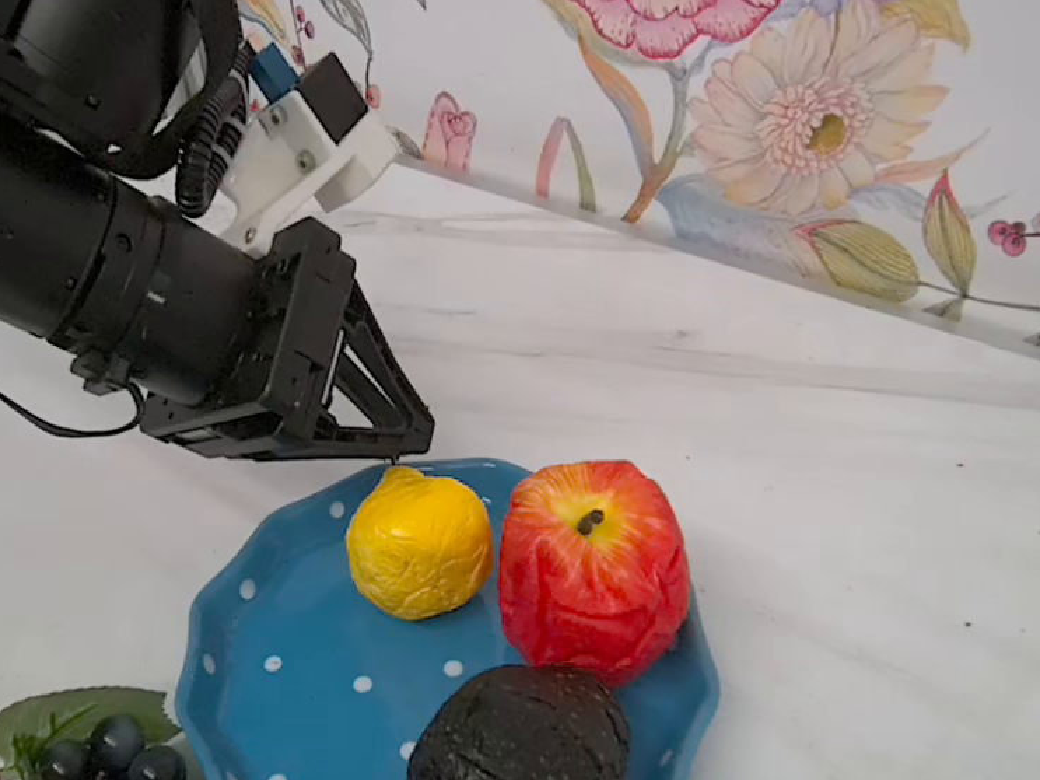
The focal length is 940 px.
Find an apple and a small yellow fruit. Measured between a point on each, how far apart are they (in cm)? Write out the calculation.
Apple: pixel (589, 532), depth ≈ 31.2 cm
Small yellow fruit: pixel (422, 527), depth ≈ 35.6 cm
Gap in the image plane ≈ 5.4 cm
Depth gap = 35.6 − 31.2 = 4.4 cm
Distance = √(gap in the image plane² + depth gap²) = √(5.4² + 4.4²) = 7.0 cm
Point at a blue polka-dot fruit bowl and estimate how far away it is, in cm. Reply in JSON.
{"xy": [310, 689], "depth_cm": 36.2}
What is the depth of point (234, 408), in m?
0.311
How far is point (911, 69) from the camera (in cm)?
48.3
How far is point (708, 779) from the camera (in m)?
0.330
